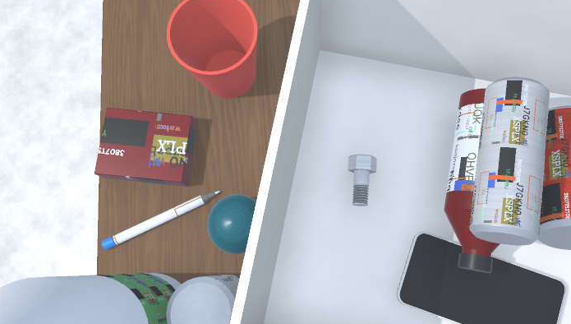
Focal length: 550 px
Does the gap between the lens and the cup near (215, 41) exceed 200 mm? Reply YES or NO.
YES
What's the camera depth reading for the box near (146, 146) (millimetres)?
approximately 548 mm
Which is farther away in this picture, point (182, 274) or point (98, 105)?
point (98, 105)
